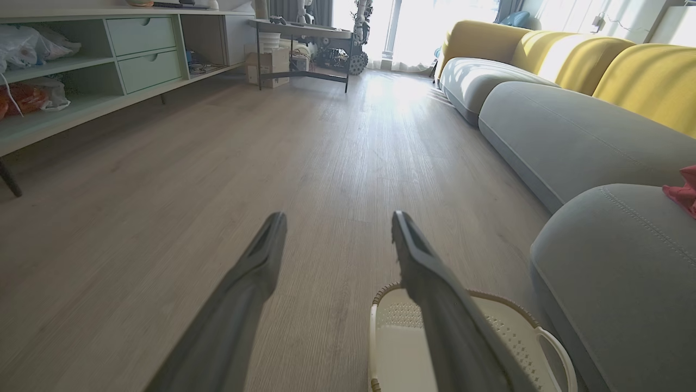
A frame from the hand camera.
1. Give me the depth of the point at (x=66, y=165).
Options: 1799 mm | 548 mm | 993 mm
993 mm
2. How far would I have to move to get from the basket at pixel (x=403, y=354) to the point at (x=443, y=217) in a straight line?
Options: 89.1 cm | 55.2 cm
55.2 cm
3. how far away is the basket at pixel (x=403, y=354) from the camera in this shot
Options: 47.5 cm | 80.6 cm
47.5 cm
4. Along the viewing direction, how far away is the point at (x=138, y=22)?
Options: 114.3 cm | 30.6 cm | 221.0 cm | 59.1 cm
114.3 cm
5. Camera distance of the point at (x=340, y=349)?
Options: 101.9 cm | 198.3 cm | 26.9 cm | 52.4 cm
52.4 cm
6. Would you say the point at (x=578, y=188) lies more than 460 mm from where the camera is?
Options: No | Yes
Yes
